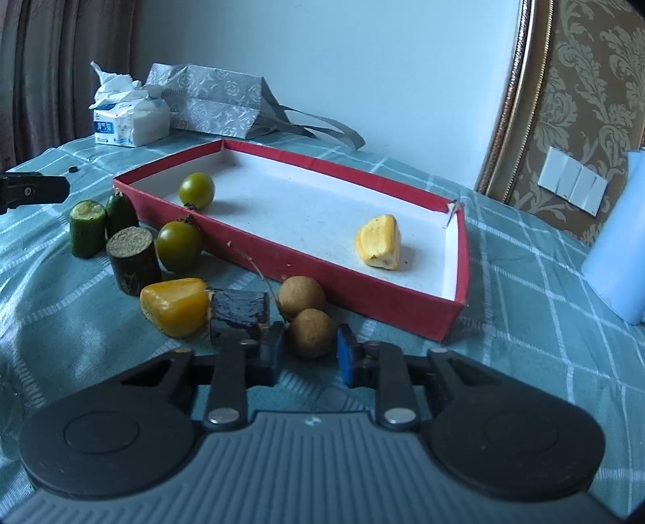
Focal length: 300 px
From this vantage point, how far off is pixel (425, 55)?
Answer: 536 millimetres
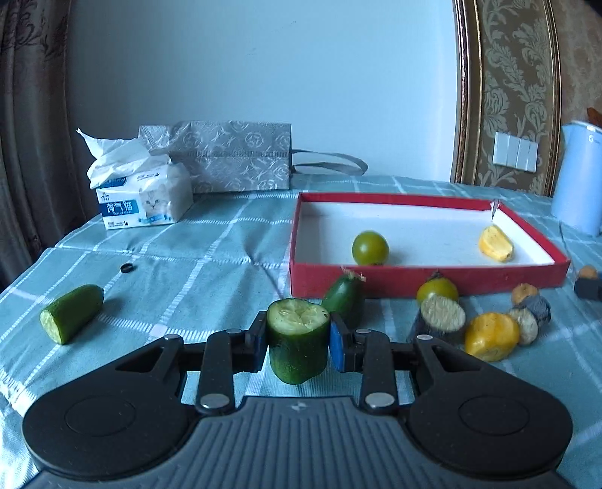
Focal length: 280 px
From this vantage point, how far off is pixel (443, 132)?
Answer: 654 millimetres
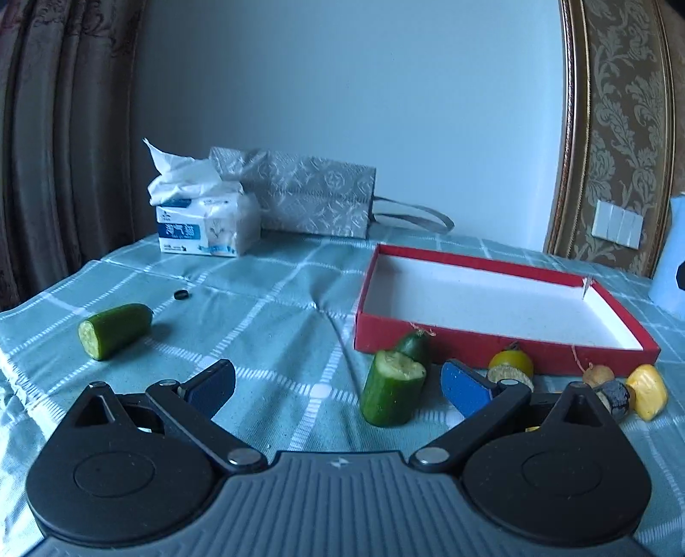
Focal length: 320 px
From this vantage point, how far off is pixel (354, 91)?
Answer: 685 millimetres
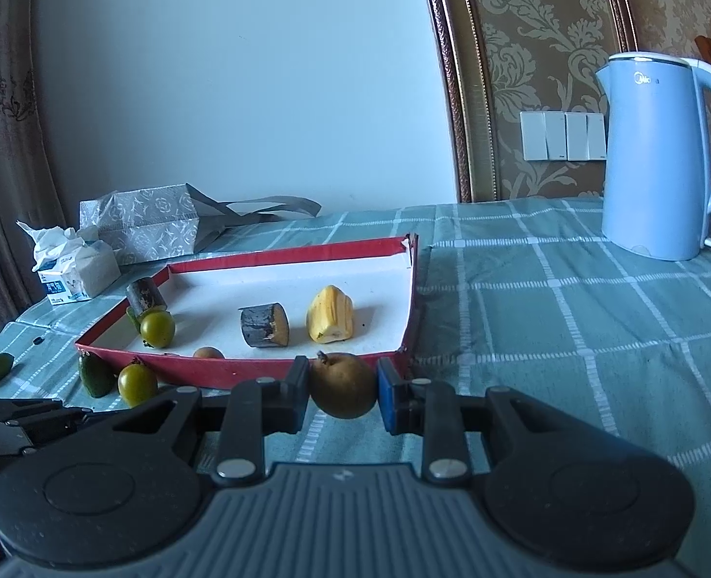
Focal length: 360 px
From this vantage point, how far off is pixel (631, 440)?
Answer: 147 millimetres
